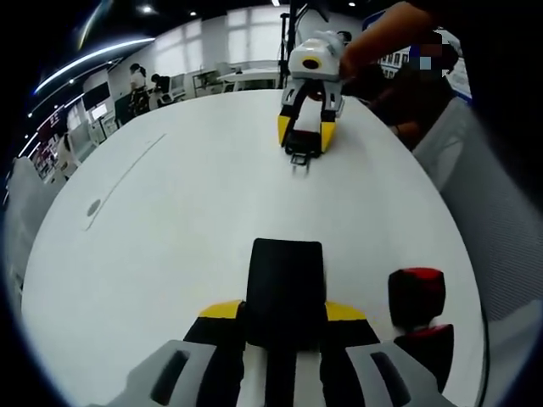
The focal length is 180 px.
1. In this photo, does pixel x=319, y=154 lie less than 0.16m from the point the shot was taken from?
no
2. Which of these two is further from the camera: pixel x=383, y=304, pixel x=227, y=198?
pixel x=227, y=198
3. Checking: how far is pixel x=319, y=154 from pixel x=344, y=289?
about 0.189m
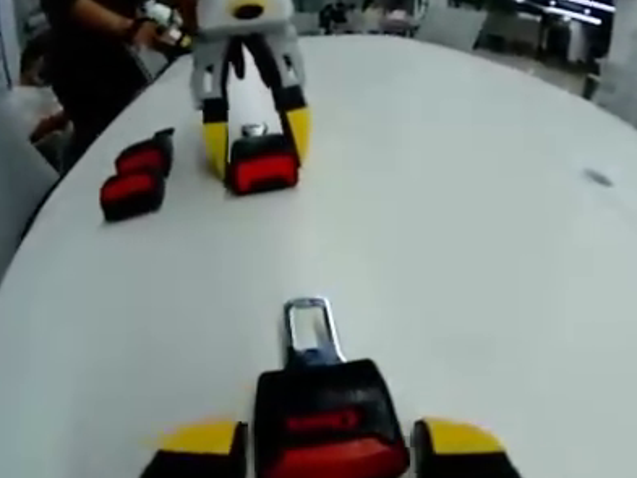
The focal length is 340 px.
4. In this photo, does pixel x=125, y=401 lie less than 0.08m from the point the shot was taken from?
no
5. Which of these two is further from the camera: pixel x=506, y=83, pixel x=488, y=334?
pixel x=506, y=83
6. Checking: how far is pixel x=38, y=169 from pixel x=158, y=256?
about 0.282m
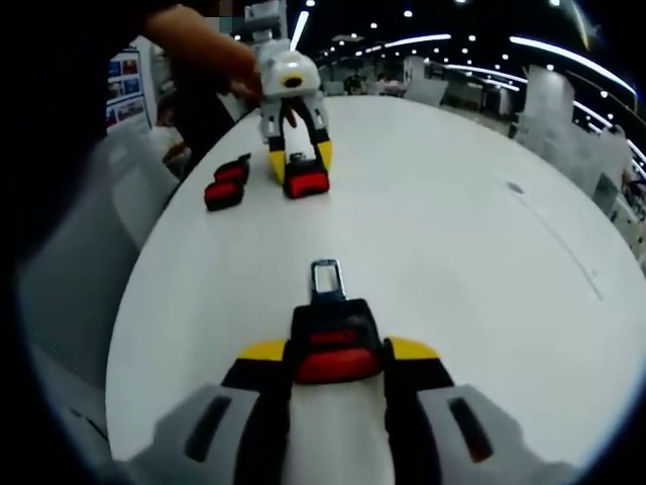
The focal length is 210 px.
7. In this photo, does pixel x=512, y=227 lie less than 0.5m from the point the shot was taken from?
yes
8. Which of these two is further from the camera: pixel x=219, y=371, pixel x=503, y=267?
pixel x=503, y=267
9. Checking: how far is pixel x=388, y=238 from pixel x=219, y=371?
about 0.181m
